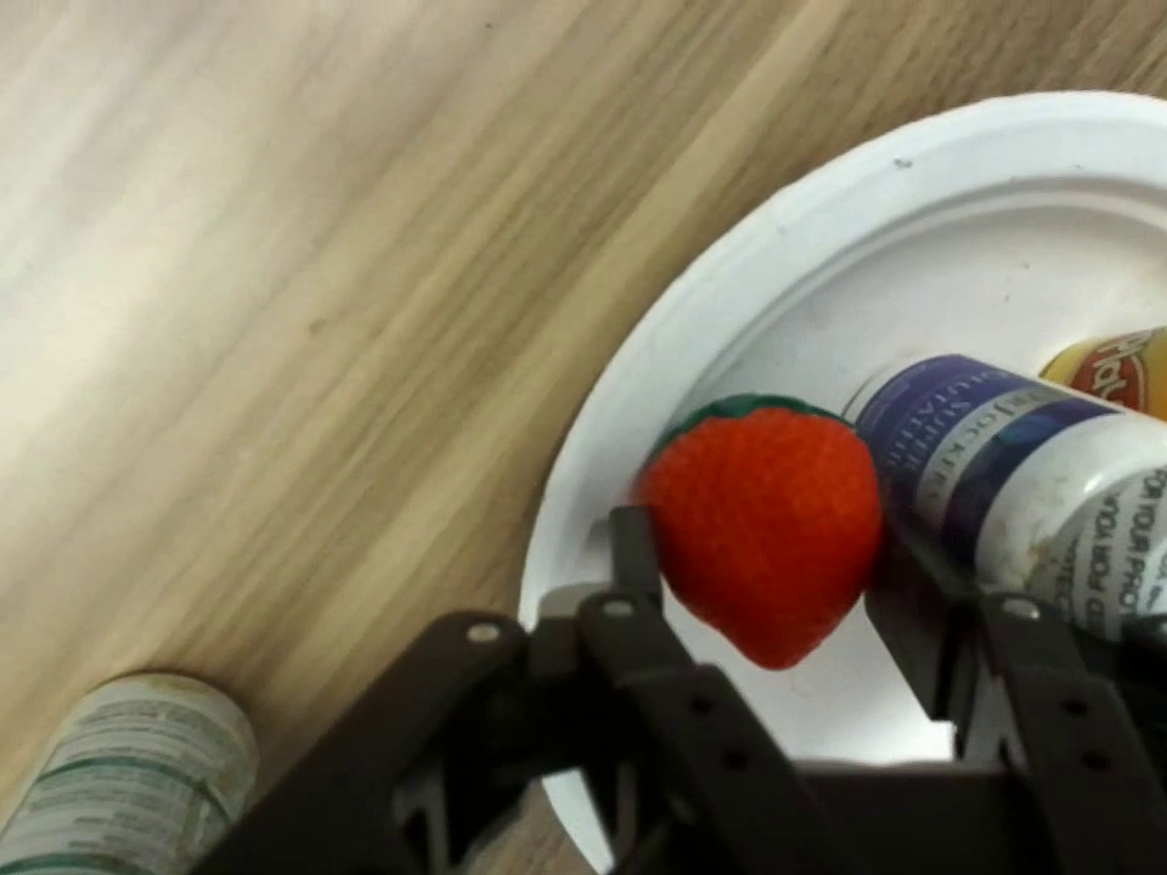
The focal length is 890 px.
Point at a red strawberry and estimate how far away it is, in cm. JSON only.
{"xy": [760, 478], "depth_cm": 15.2}
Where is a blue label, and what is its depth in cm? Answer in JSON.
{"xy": [959, 417], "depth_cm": 16.6}
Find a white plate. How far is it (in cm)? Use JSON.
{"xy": [1046, 220], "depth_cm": 19.0}
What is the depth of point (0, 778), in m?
0.190
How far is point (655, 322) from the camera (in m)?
0.168
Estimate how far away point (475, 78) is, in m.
0.168
